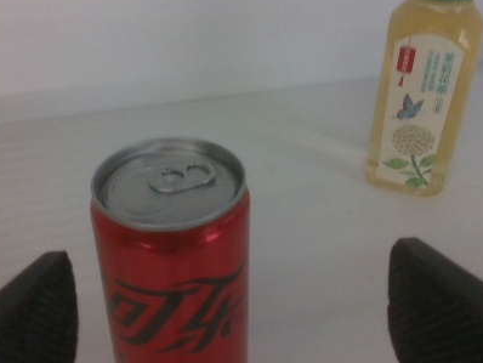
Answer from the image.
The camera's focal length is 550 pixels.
1. My fingers vs the can: how far apart, left to right? Round it.
Left by 0.02 m.
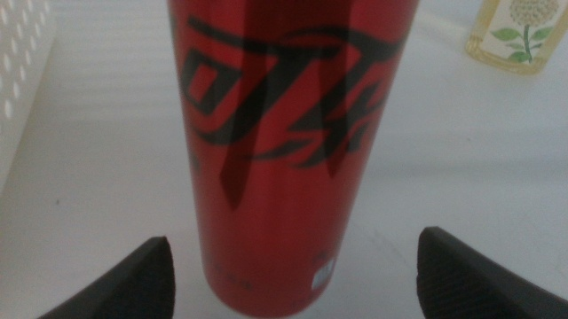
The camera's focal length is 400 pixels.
2. My fingers vs the yellowish tea bottle: how far apart, left to right?
[A] left by 0.17 m
[B] right by 0.17 m
B
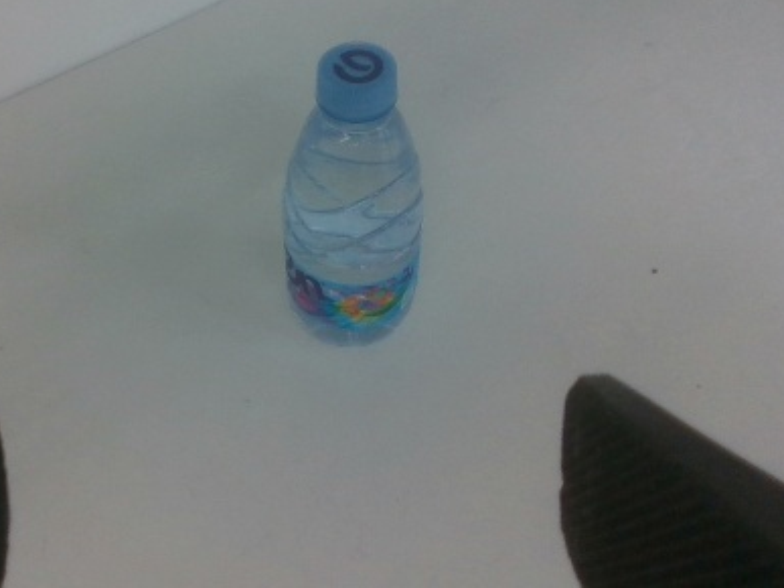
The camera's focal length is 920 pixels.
3. My fingers vs the bottle: how far apart, left to right?
[A] left by 0.04 m
[B] right by 0.04 m
B
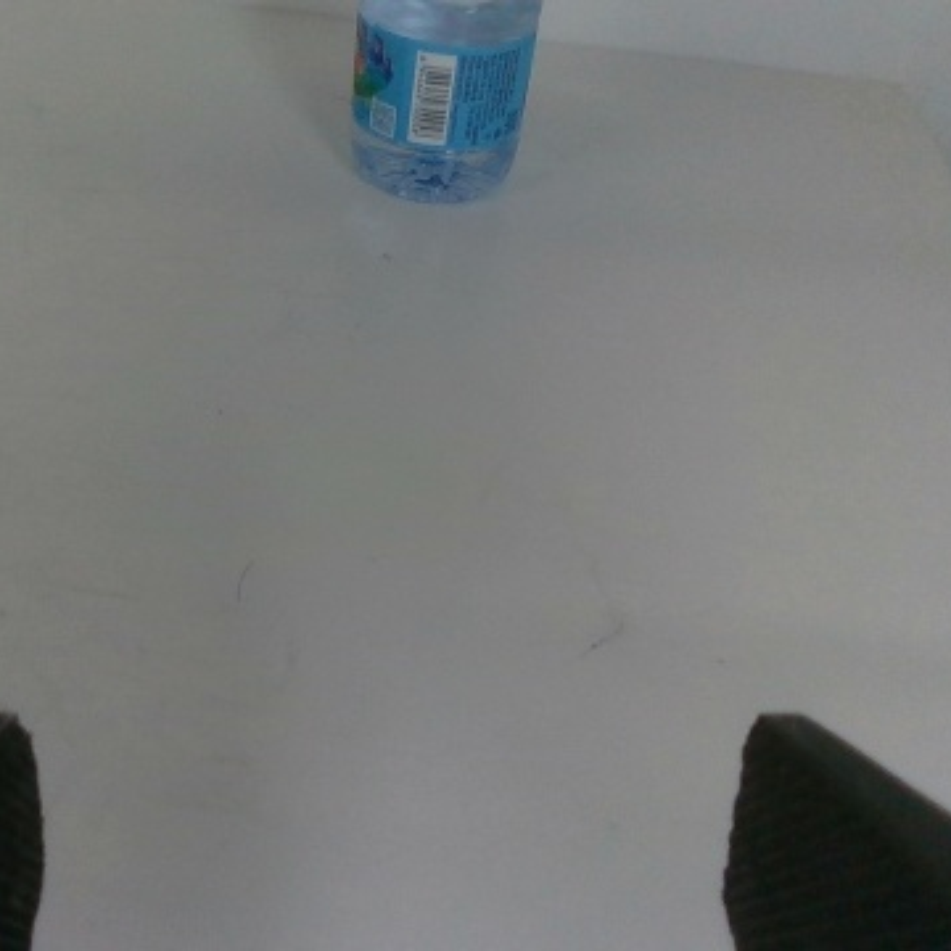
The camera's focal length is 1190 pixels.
4. My fingers vs the bottle: how far apart, left to right?
[A] left by 0.03 m
[B] right by 0.03 m
B
